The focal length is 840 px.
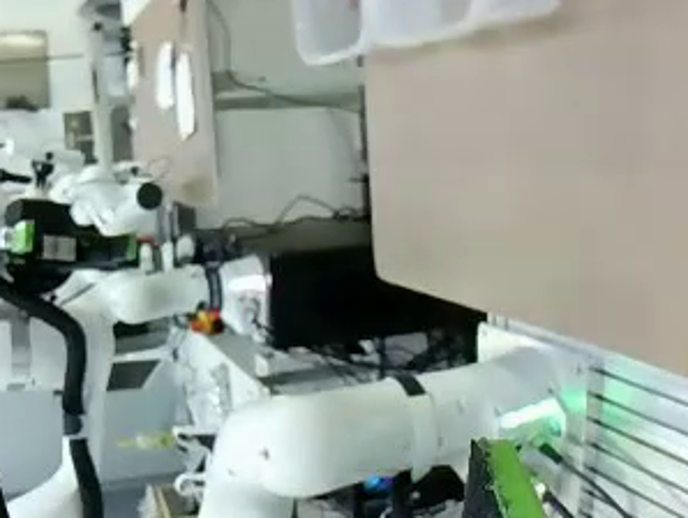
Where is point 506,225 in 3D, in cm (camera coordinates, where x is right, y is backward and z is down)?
(16.3, -82.9, -3.3)

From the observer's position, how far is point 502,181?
2.714 feet

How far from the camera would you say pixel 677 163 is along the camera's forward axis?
598mm

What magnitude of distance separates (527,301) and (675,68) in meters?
0.296

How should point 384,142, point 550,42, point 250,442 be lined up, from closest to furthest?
point 550,42 → point 250,442 → point 384,142

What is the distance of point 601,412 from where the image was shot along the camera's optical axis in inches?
36.75

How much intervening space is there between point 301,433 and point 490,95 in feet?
1.301

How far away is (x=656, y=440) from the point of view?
84.7cm

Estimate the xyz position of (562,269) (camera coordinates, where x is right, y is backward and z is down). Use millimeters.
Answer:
(200, -750, 9)

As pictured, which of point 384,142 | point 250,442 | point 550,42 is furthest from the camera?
point 384,142

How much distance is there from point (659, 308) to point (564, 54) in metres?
0.235

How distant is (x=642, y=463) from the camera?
86.4 centimetres

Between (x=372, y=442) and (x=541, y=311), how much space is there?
0.789 feet

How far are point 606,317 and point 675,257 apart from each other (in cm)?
10.4

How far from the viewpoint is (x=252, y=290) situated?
7.035ft

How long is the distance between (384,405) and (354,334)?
4.120 ft

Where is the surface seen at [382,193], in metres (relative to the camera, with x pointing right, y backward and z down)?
(0.051, -1.100, -0.086)

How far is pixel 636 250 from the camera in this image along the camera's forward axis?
0.654 metres

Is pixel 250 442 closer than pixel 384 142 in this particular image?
Yes

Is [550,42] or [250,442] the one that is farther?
[250,442]

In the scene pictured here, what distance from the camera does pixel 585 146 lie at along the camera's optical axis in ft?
2.295

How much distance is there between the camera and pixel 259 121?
282.3 cm

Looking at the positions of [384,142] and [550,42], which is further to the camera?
[384,142]
